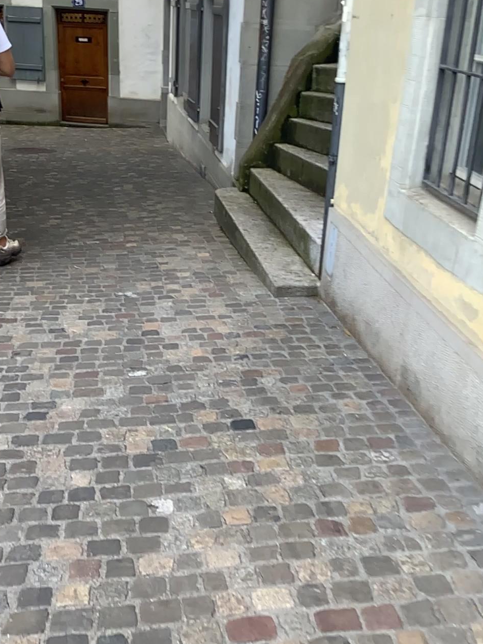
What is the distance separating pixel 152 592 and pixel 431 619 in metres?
0.72

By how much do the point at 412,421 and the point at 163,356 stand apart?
120cm

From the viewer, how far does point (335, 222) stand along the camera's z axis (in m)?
3.99

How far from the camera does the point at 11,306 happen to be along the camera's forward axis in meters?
4.44

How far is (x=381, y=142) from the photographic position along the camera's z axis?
3.78 metres

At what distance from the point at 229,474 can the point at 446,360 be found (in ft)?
2.86

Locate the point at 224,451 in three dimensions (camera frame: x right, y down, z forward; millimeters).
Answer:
(-57, 458, 2834)

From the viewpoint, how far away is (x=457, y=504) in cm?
250

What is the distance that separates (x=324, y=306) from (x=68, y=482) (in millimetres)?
2112

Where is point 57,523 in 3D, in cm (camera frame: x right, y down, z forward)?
(-56, 61, 240)

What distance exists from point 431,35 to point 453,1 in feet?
0.81

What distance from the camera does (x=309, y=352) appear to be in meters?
3.75

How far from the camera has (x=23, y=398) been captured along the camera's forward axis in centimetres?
326

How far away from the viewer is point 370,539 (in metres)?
2.32

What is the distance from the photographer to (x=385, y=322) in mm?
3510

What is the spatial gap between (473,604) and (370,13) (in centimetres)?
269

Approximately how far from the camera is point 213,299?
15.1 ft

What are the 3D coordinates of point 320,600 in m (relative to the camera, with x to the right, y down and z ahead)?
(0.20, 0.72, 2.06)
